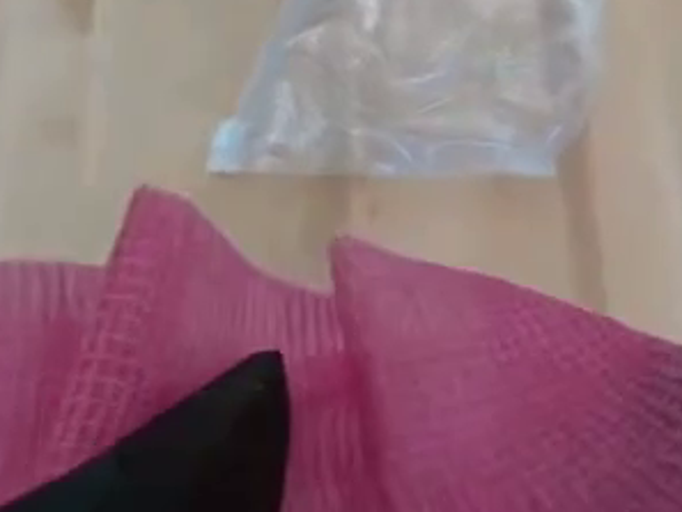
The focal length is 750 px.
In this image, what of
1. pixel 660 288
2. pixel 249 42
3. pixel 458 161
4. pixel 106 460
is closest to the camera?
pixel 106 460

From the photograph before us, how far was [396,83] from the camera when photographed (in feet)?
1.138

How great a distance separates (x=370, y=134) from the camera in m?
0.341

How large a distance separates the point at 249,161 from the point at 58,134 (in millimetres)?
95

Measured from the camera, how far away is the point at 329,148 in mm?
342

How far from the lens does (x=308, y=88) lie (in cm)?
35.3

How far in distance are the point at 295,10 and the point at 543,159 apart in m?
0.142

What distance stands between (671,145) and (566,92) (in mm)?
53

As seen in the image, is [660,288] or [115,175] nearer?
[660,288]

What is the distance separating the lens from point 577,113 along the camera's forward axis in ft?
1.079

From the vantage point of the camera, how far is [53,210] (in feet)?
1.156

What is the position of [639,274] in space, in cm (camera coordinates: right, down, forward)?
(12.5, 0.8, 30.2)

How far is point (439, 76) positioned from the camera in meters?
0.345

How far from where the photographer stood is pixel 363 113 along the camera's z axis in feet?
1.131

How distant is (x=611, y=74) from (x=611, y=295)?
0.105 m

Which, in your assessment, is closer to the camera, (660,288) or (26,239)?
(660,288)

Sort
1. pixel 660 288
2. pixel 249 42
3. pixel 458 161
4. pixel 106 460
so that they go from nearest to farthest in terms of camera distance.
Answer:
1. pixel 106 460
2. pixel 660 288
3. pixel 458 161
4. pixel 249 42

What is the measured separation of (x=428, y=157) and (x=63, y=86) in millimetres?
181

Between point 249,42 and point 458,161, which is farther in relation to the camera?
point 249,42

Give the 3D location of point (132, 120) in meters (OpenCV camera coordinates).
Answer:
(-0.097, -0.064, 0.361)

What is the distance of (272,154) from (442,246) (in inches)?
3.53

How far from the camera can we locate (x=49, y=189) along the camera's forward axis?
0.356m

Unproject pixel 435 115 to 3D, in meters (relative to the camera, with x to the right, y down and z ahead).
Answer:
(0.044, -0.064, 0.339)
